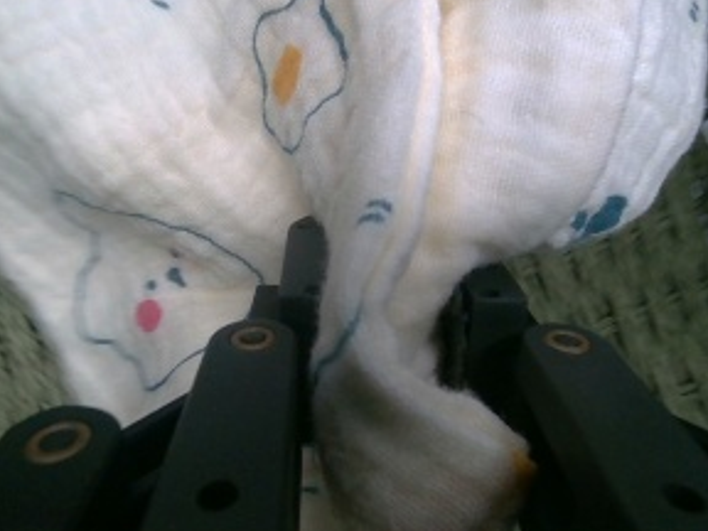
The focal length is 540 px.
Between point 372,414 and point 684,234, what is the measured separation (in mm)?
132

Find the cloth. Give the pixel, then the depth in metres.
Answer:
[512,114], 0.086 metres

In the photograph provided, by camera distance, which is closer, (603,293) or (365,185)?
(365,185)

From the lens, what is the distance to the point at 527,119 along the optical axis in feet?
0.282

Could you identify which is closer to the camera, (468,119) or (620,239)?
(468,119)

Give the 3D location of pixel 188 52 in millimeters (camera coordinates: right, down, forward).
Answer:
(-42, -53, 133)

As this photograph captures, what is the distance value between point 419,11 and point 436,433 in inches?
2.65

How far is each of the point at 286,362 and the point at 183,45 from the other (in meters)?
0.098

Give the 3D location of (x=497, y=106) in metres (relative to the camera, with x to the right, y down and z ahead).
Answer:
(0.023, -0.025, 0.086)

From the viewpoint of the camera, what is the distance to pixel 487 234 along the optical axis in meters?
0.089

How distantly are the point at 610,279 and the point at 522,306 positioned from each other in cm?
9.1

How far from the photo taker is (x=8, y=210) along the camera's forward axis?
139mm

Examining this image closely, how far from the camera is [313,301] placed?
85 mm

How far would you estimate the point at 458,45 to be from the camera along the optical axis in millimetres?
89

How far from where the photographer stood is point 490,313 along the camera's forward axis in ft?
0.275

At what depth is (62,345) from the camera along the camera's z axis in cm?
13.7

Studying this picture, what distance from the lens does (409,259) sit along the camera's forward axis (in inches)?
3.37

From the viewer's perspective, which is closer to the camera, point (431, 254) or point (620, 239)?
point (431, 254)
